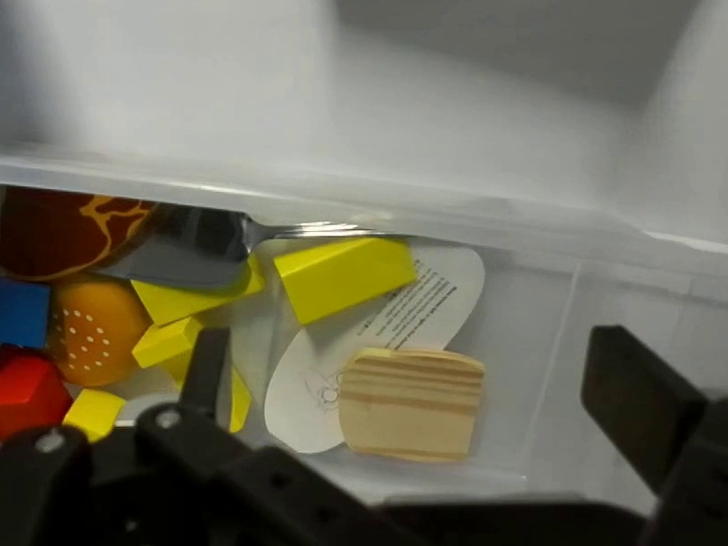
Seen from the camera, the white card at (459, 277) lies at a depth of 12 inches.
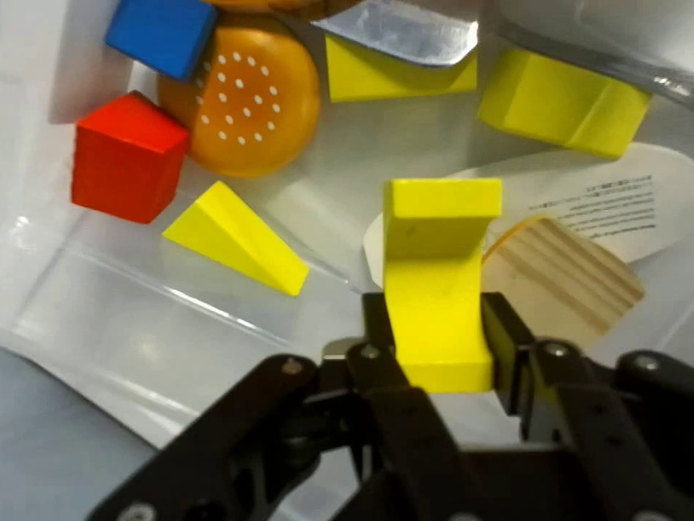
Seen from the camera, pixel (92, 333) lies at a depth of 13 inches.
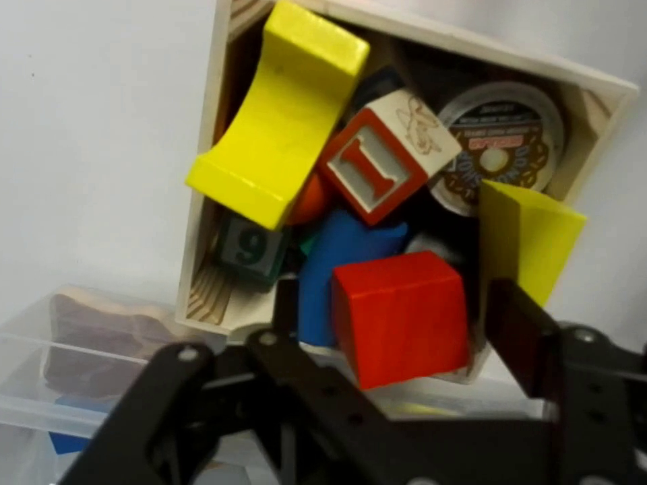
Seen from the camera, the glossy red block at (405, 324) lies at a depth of 6 inches.
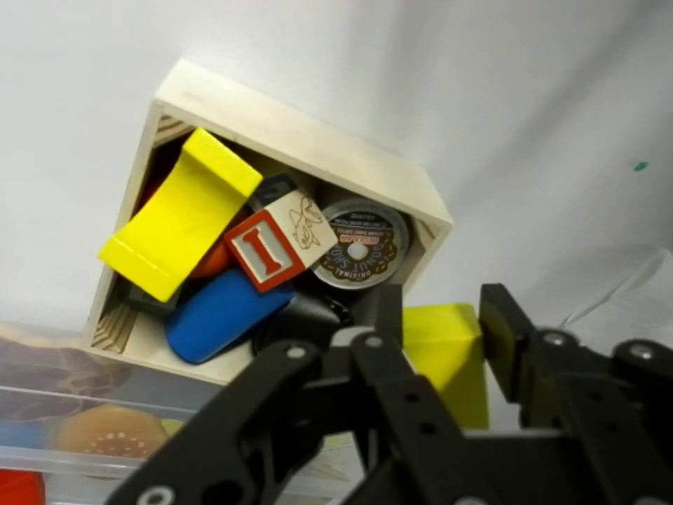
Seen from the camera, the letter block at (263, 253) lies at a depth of 9 inches.
